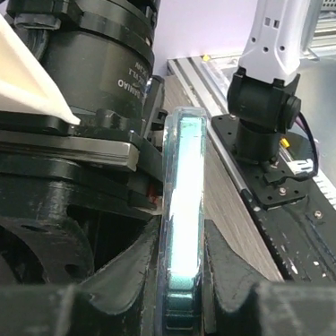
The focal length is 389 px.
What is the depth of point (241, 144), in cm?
55.0
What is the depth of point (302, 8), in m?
0.405
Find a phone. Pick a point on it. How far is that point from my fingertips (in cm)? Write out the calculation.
Where the fingertips would meet: pixel (178, 224), depth ≈ 14.9 cm
Phone: pixel (183, 184), depth ≈ 10.3 cm
Forward = object depth − fingertip depth = 10.3 − 14.9 = -4.6 cm
Right of the fingertips ≈ 0.2 cm
Down from the fingertips ≈ -1.6 cm
Total distance = √(forward² + right² + down²) = √((-4.6)² + 0.2² + (-1.6)²) = 4.9 cm
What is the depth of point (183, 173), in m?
0.105
